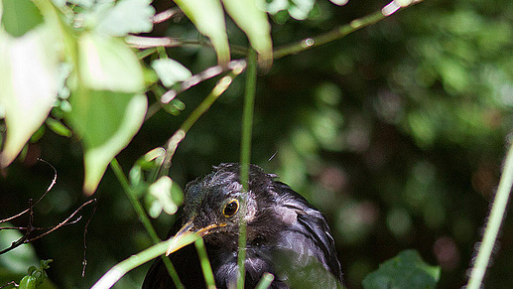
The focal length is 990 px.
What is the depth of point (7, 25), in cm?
33.3
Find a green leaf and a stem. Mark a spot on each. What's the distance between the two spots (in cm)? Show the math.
Green leaf: pixel (104, 101), depth ~ 33.6 cm
Stem: pixel (498, 211), depth ~ 38.5 cm
Difference in the image plane ~ 14.8 cm
Depth difference = 38.5 - 33.6 = 4.9 cm
Distance = sqrt(difference in the image plane**2 + depth difference**2) = sqrt(14.8**2 + 4.9**2) = 15.6 cm
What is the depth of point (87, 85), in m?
0.335
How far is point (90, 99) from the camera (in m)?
0.336
